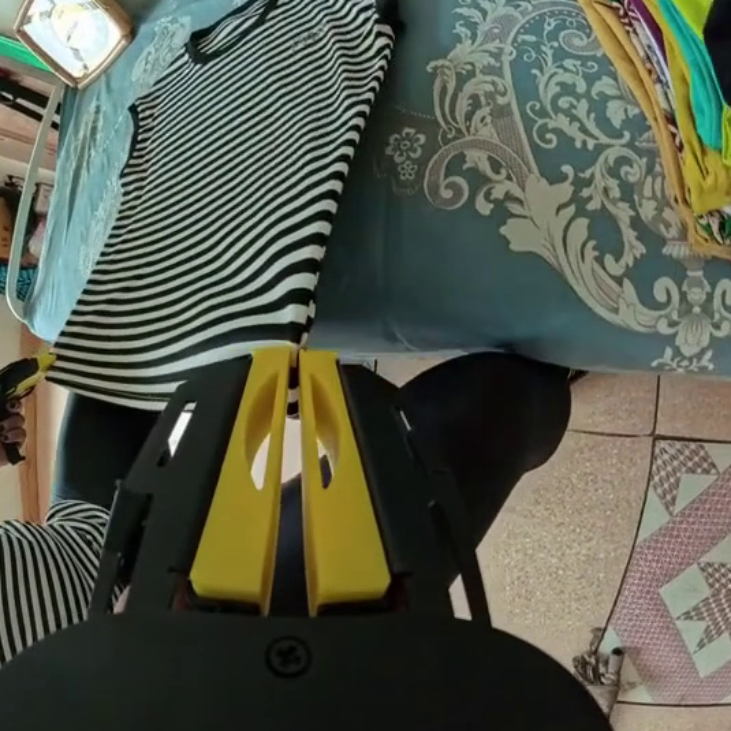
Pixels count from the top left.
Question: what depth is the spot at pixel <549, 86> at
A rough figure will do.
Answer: 0.34 metres

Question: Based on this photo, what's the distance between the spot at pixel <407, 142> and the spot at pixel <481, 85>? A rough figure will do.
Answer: 0.12 metres

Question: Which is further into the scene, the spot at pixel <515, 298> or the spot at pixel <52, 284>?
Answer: the spot at pixel <52, 284>

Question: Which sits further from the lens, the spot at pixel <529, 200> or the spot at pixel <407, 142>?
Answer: the spot at pixel <407, 142>

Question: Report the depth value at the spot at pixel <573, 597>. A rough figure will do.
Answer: 0.91 metres

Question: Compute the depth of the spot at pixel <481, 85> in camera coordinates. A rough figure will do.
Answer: 0.38 metres

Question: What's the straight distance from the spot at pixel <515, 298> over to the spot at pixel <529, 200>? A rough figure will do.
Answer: 0.10 metres

